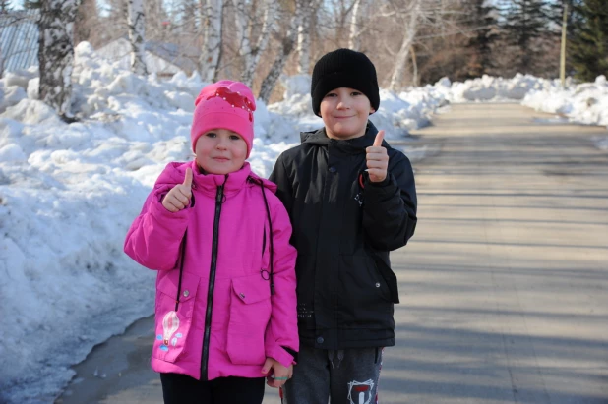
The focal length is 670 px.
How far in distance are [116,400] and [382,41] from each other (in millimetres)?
41438

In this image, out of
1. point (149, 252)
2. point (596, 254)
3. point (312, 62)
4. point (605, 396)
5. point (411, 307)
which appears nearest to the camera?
point (149, 252)

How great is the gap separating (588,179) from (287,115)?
30.9 ft

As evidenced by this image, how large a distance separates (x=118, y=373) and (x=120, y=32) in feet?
97.8

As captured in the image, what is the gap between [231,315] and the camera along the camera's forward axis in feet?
7.36

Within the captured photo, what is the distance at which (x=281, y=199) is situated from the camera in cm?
253

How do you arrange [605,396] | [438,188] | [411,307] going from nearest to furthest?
[605,396] < [411,307] < [438,188]

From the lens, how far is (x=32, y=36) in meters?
30.5

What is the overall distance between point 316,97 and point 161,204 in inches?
29.9

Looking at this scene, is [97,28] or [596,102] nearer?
[596,102]

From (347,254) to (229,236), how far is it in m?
0.43

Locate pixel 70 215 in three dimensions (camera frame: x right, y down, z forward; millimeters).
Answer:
(-1966, 116, 5629)

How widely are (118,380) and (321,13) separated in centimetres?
2435

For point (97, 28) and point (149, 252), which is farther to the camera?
point (97, 28)

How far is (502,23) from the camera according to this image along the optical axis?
67.4 meters

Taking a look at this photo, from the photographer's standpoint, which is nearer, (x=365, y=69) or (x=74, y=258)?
(x=365, y=69)

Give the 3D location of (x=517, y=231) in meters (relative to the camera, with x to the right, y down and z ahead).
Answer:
(2.31, 0.32, 7.22)

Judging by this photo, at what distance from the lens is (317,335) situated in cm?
238

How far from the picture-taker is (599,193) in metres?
9.31

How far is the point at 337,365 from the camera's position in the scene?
2.43 m

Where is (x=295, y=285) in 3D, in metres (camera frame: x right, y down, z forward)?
(-0.03, 0.30, 2.38)

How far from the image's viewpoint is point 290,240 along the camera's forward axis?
8.06ft

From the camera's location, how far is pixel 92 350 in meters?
4.20
